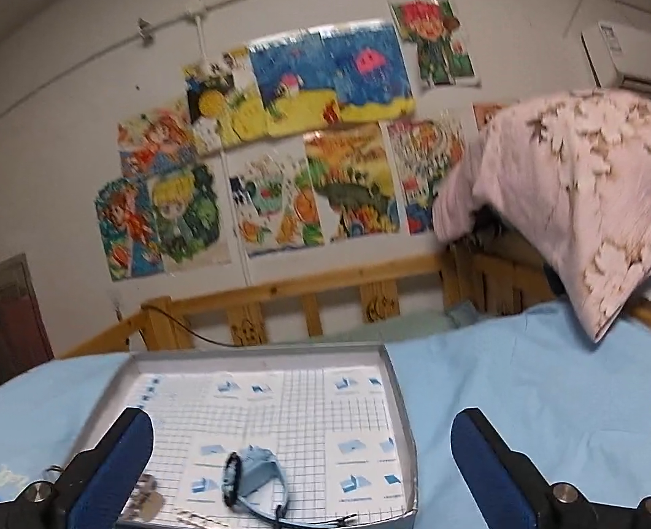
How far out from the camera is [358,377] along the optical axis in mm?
455

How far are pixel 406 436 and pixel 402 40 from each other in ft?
4.146

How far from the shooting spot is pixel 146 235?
1.272 m

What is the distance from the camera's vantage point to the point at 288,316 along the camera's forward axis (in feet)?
4.143

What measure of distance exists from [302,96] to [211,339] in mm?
899

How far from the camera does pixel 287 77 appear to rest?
1.175 m

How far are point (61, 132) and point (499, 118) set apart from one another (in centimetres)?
155.8

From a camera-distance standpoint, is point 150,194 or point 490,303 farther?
point 150,194

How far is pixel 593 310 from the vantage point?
37.9 centimetres

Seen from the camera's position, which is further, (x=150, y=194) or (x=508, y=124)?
(x=150, y=194)

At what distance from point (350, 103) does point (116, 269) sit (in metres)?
1.047

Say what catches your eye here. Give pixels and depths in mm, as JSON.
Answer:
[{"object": "watch", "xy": [262, 475], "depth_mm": 303}]

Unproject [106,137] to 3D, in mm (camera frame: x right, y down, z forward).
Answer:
(-826, -517, 1225)

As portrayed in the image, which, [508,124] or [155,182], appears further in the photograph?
[155,182]

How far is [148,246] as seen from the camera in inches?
50.31

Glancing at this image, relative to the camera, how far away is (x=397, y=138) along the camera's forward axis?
1.190 metres

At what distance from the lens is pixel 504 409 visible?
0.338 m

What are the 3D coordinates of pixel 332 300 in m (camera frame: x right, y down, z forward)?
(0.025, 0.118, 1.247)
